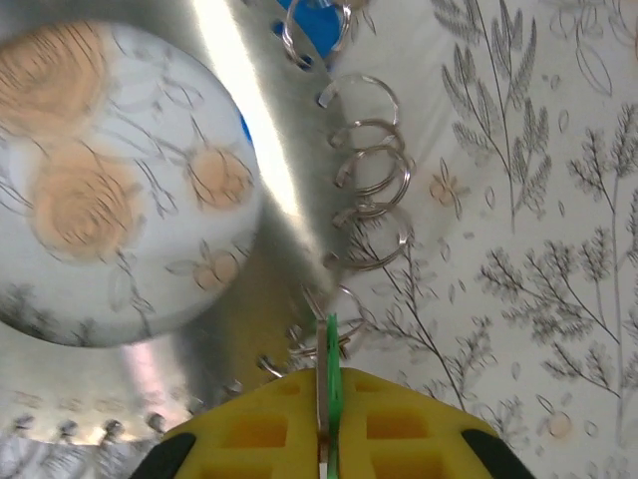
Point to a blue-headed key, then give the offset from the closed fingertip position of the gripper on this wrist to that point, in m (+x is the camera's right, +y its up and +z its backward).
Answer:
(311, 20), offset (-0.004, 0.100, -0.021)

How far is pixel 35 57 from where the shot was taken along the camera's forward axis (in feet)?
0.340

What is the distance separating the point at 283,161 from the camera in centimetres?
11.6

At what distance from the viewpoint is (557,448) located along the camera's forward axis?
140 millimetres

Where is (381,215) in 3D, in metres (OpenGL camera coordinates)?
(0.019, 0.008, -0.122)

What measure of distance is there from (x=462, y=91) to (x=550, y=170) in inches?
1.62

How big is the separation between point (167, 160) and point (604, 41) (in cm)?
14.8

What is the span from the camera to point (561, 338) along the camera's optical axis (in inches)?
5.37

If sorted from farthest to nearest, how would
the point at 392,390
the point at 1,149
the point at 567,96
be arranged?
1. the point at 567,96
2. the point at 1,149
3. the point at 392,390

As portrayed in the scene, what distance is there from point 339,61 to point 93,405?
0.125 meters

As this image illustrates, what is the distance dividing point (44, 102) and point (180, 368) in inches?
3.29

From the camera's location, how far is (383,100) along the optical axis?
4.72 inches

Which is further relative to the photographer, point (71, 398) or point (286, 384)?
point (71, 398)

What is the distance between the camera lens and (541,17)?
126 mm

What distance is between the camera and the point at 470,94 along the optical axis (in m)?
0.124

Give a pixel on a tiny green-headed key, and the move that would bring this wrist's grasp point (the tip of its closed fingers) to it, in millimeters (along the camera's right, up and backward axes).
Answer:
[329, 349], offset (0, 14, 16)

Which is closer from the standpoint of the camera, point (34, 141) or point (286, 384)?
point (286, 384)

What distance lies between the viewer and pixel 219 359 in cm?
11.7

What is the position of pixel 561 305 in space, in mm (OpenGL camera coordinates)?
(84, -23, -135)
